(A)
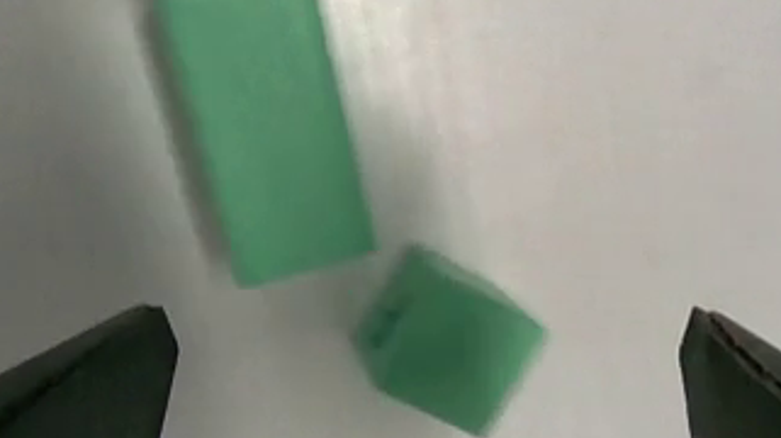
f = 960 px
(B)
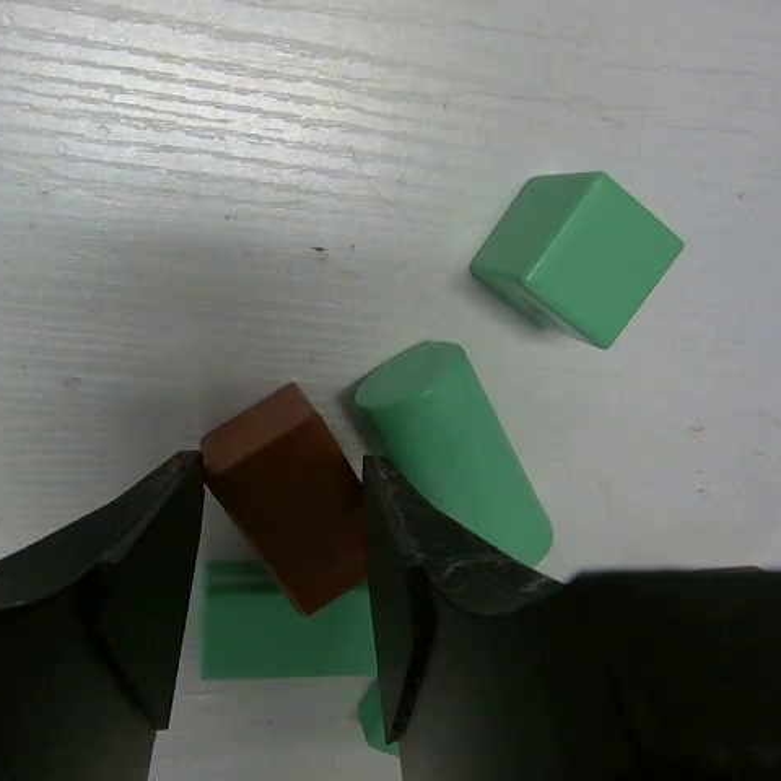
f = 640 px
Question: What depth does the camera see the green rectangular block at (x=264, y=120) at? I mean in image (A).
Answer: 18.3 cm.

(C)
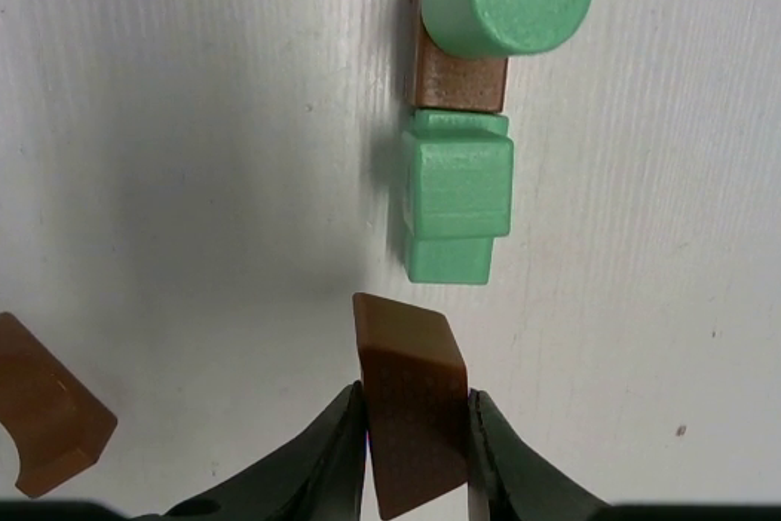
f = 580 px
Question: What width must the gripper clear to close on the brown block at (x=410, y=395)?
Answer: 2.3 cm.

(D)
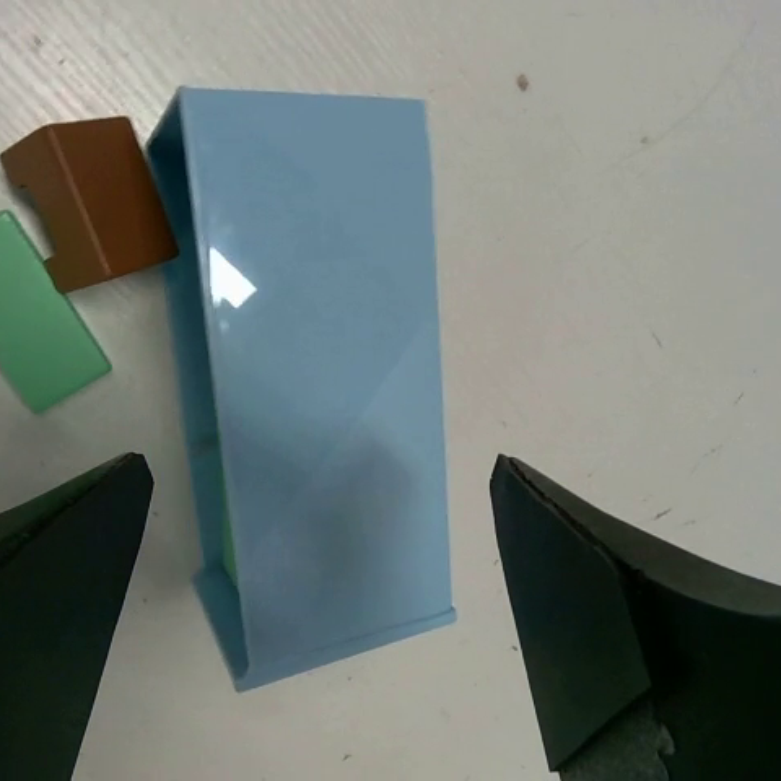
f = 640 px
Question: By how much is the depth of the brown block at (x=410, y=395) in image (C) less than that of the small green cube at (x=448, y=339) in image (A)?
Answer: 7.2 cm.

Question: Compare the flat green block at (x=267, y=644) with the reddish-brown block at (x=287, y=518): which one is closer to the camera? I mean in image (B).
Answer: The reddish-brown block.

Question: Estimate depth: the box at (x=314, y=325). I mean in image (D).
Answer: 17.7 cm.

